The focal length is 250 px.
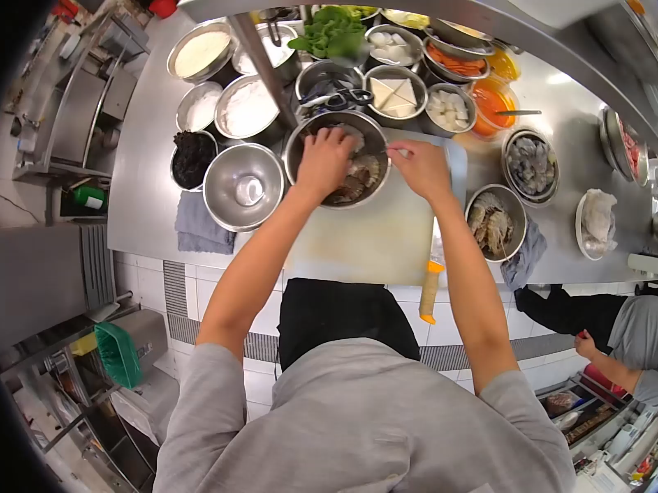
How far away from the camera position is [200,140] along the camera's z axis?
0.47 meters

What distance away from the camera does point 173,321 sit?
4.685ft

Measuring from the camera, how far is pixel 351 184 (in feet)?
1.63

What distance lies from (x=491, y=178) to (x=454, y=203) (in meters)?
0.27

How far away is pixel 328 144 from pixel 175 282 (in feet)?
4.83

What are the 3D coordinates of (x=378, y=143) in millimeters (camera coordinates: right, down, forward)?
(98, -212, 484)

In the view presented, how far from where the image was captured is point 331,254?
1.696ft

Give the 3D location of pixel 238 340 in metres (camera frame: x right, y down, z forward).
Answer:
(-0.127, 0.127, 0.315)

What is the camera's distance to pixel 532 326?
4.216ft

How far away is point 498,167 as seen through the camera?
508mm

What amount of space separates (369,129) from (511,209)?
1.282ft

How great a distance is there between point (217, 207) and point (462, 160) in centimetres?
53.3

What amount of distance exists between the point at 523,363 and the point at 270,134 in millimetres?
2173

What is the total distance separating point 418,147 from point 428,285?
0.970 feet

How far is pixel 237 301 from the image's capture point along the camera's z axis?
312 mm

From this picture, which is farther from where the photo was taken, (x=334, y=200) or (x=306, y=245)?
(x=306, y=245)

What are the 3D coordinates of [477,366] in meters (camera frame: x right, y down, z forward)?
(0.210, 0.178, 0.292)

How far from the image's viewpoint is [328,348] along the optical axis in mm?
435

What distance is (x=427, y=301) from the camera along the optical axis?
1.665ft
